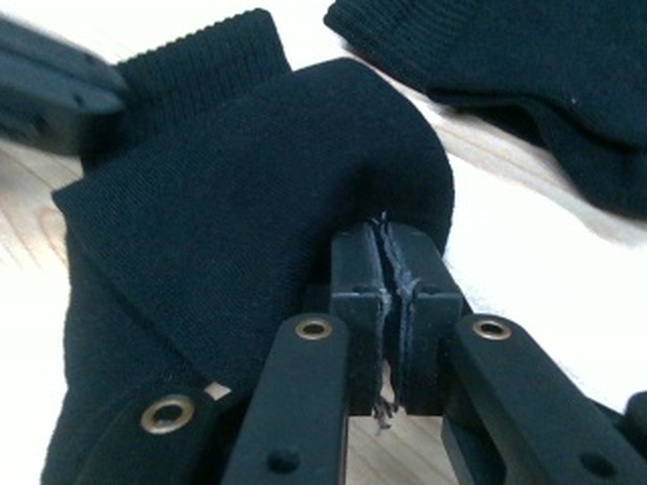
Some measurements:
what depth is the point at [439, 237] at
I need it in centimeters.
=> 10.7cm
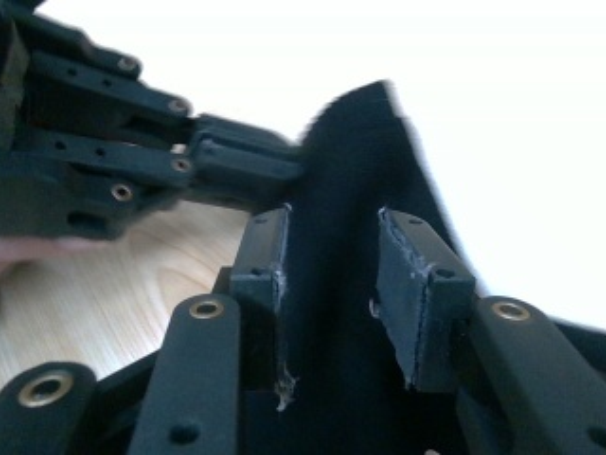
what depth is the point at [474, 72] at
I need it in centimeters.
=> 18.0cm
